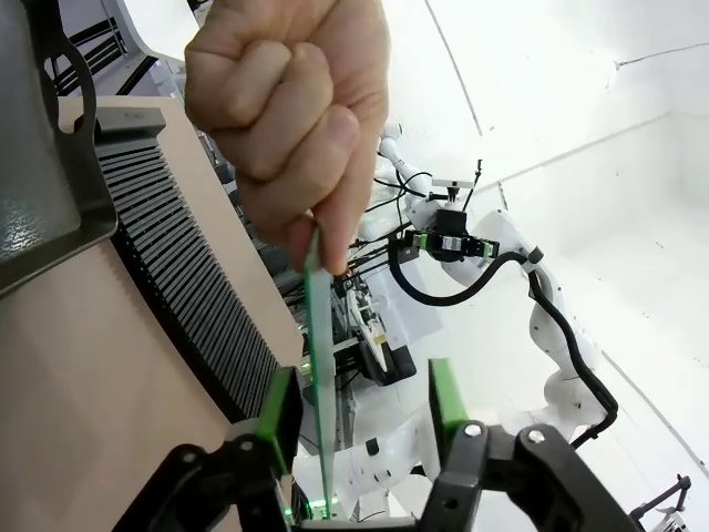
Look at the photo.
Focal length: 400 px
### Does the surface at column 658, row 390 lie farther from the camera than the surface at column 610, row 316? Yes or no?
no

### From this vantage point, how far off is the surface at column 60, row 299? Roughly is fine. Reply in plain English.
Maybe 27 cm.

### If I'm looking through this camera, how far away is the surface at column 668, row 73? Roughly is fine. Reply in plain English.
I'd say 365 cm.

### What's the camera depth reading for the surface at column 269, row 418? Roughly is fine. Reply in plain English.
Roughly 13 cm.

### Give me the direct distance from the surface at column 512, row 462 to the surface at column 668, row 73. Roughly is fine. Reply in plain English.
The distance is about 605 cm.

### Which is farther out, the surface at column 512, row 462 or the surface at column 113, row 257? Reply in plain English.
That's the surface at column 113, row 257.

